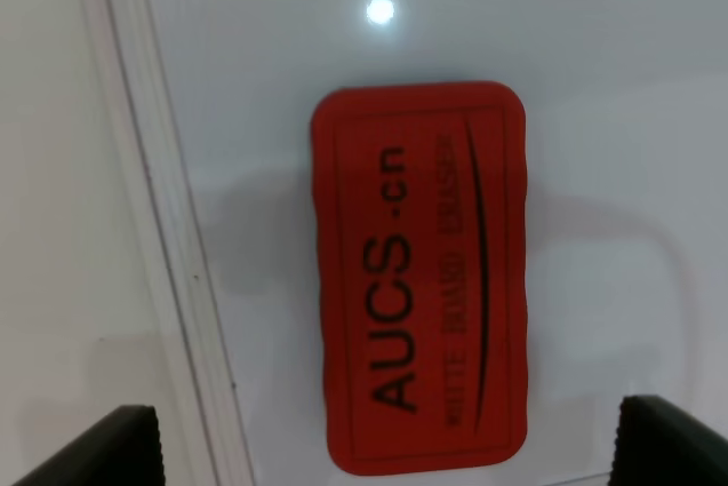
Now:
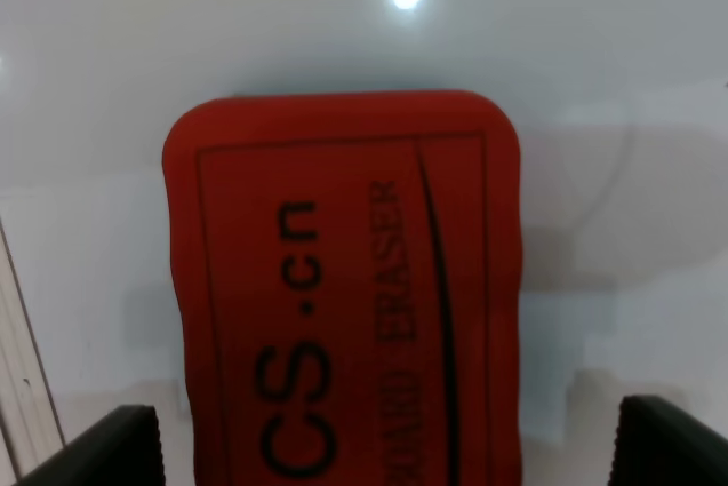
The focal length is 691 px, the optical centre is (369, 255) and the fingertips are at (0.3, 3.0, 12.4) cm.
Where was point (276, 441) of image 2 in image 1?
[374, 299]
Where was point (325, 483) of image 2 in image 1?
[405, 325]
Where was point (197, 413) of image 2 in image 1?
[324, 282]
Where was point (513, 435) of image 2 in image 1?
[522, 291]
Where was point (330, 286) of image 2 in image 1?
[411, 199]
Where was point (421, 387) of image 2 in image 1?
[465, 262]
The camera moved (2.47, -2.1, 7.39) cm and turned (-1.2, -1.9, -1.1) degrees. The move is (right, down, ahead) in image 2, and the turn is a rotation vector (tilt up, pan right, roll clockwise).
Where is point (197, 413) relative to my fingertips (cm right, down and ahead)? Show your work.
In image 1: (324, 282)
Lens distortion: small
Corrected for the turn = (324, 282) rotated by (1.2, 1.9, 1.1) degrees = (347, 267)
Disparity in x = 347 − 197 = 150 px
Pixels from centre = 347 − 369 = -22 px
Depth = (focal length × move right − pixels from centre × move ahead) ÷ disparity = (691 × 2.47 − (-22) × 7.39) ÷ 150 = (1706.77 − (-162.58)) ÷ 150 = 1869.35 ÷ 150 = 12.5 cm
Right of the camera = (x − centre x) × depth ÷ focal length = (197 − 369) × 12.5 ÷ 691 = -3.1 cm
Down from the camera = (y − centre y) × depth ÷ focal length = (413 − 255) × 12.5 ÷ 691 = 2.9 cm
From the fingertips = (right, down, depth) − fingertips = (-3.1, 2.9, 12.5) − (0.3, 3.0, 12.4) = (-3.4, -0.1, 0.1) cm
Between the fingers? maybe
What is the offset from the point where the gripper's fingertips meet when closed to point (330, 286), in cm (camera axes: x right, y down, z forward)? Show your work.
In image 1: (411, 199)
Lens distortion: small
Corrected for the turn = (411, 199) rotated by (1.2, 1.9, 1.1) degrees = (435, 185)
Disparity in x = 435 − 330 = 105 px
Pixels from centre = 435 − 369 = 66 px
Depth = (focal length × move right − pixels from centre × move ahead) ÷ disparity = (691 × 2.47 − 66 × 7.39) ÷ 105 = (1706.77 − 487.74) ÷ 105 = 1219.03 ÷ 105 = 11.6 cm
Right of the camera = (x − centre x) × depth ÷ focal length = (330 − 369) × 11.6 ÷ 691 = -0.7 cm
Down from the camera = (y − centre y) × depth ÷ focal length = (286 − 255) × 11.6 ÷ 691 = 0.5 cm
From the fingertips = (right, down, depth) − fingertips = (-0.7, 0.5, 11.6) − (0.3, 3.0, 12.4) = (-1.0, -2.5, -0.8) cm
Between the fingers? no
